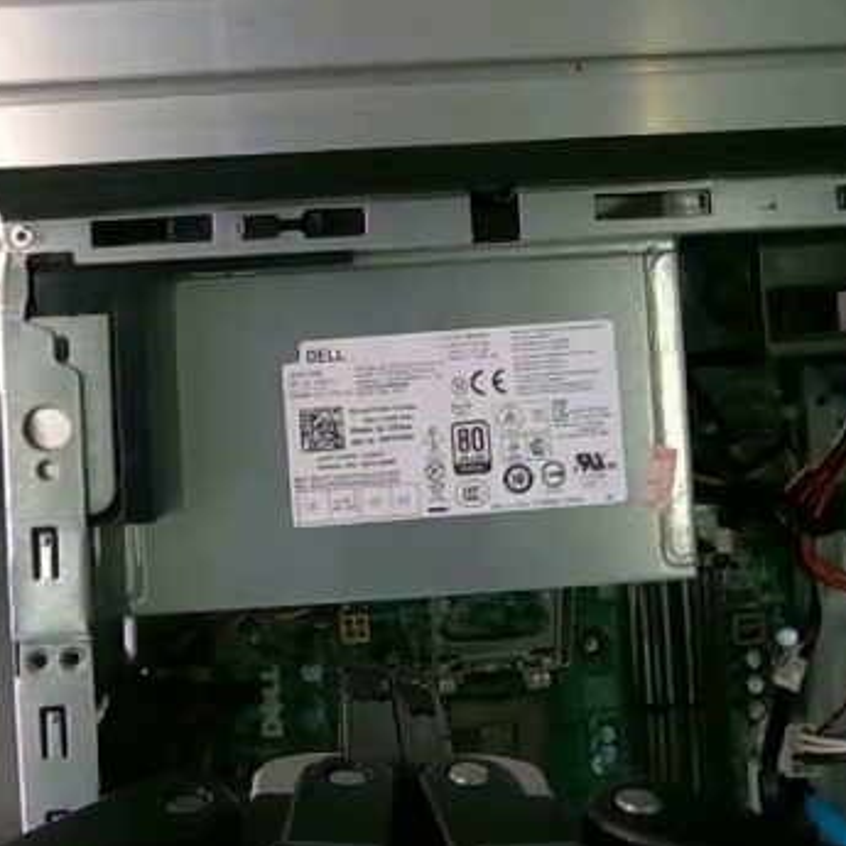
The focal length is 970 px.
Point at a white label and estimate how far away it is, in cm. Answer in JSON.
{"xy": [484, 420], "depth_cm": 22.3}
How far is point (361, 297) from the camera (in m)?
0.223
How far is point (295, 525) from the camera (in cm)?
22.1
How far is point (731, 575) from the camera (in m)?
0.364
